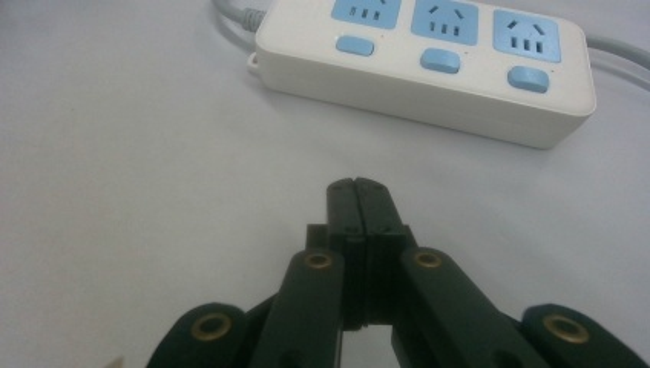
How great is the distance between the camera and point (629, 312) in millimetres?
139

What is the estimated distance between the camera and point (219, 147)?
0.554 ft

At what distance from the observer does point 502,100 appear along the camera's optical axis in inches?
6.03

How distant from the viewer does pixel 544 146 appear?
0.17 metres

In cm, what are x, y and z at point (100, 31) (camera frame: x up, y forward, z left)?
(9.4, 20.4, 13.8)

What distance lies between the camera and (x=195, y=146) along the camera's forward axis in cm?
16.9

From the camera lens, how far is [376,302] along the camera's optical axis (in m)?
0.08

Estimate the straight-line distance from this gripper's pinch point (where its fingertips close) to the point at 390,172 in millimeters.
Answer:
60

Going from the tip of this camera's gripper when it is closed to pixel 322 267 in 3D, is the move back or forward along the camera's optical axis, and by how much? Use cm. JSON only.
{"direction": "back", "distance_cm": 4.3}

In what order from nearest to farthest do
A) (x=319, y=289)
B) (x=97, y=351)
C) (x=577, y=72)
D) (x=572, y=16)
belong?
(x=319, y=289), (x=97, y=351), (x=577, y=72), (x=572, y=16)

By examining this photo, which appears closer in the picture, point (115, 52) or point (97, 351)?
point (97, 351)

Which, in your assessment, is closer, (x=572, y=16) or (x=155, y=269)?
(x=155, y=269)

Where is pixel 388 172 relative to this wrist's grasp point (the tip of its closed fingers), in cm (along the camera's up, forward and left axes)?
(1.2, 5.4, -2.3)

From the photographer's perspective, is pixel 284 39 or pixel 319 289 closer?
pixel 319 289

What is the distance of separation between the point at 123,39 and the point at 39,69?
0.05 metres

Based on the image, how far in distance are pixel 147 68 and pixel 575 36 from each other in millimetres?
235

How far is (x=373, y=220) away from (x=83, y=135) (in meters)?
0.16

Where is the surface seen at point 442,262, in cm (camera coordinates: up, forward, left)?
(-1.7, 7.0, -2.5)

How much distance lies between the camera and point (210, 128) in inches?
6.86

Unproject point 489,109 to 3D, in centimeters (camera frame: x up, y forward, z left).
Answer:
(3.6, 16.0, -7.9)

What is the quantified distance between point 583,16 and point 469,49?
0.14 m

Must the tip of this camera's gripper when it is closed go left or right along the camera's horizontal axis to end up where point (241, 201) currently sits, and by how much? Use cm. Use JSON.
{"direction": "left", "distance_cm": 4.8}

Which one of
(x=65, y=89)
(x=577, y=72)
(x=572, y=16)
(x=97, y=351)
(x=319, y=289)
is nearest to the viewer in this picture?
(x=319, y=289)

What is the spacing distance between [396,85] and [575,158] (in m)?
0.10

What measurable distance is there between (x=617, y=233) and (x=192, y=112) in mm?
219

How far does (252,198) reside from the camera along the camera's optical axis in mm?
157

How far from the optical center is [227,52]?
19.9 centimetres
